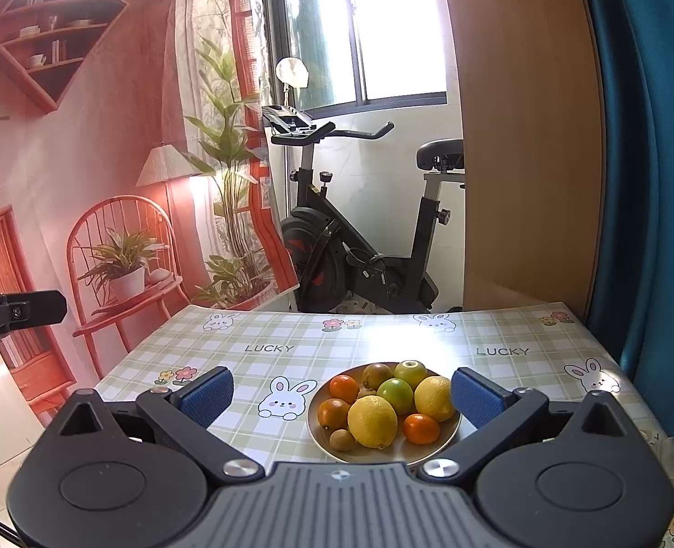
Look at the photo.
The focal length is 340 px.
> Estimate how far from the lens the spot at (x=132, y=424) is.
7.3 centimetres
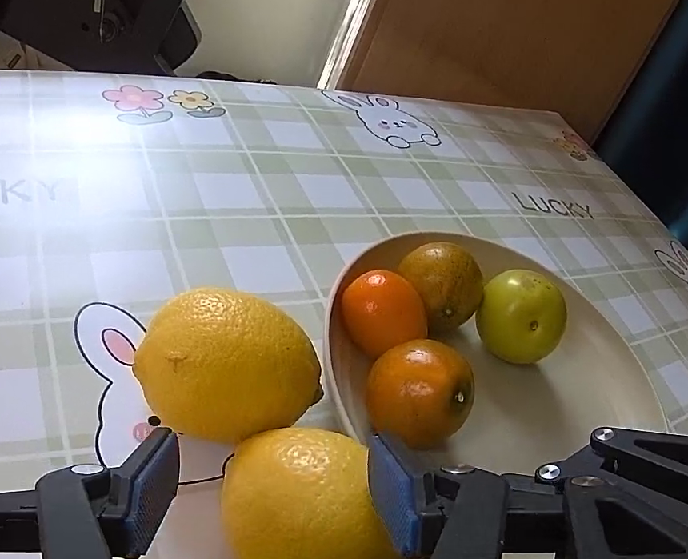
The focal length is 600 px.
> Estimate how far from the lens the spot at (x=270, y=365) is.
18.5 centimetres
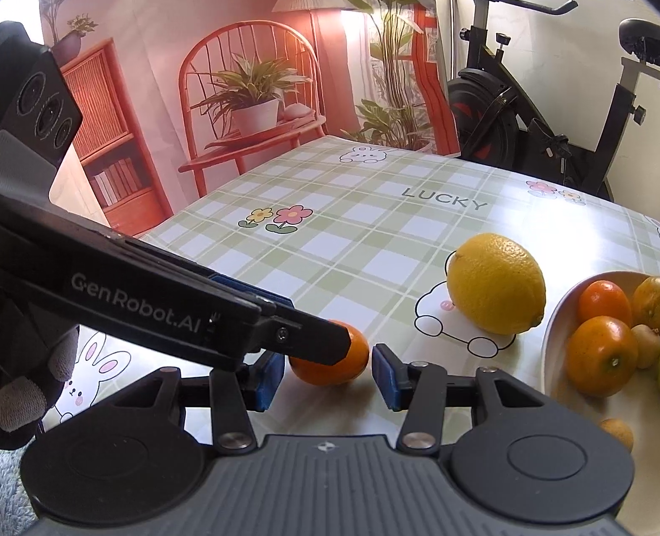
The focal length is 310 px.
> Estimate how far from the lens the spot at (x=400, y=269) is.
23.0 centimetres
